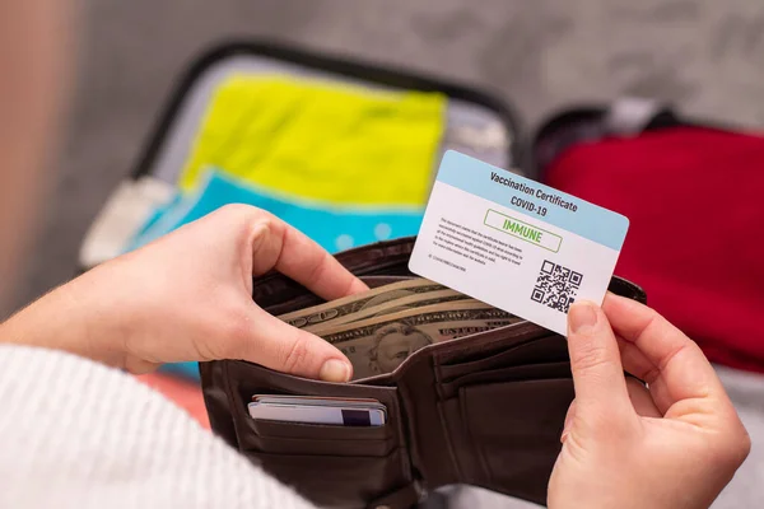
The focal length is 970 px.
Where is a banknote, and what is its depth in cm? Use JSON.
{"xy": [409, 334], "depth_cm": 56.3}
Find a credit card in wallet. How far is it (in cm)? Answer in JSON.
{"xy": [318, 410], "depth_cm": 56.0}
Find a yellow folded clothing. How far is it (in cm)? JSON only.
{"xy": [322, 140], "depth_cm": 85.6}
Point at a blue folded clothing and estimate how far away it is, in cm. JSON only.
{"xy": [288, 210], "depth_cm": 79.9}
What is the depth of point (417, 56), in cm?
108.7
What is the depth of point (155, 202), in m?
0.857
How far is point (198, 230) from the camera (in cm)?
56.2
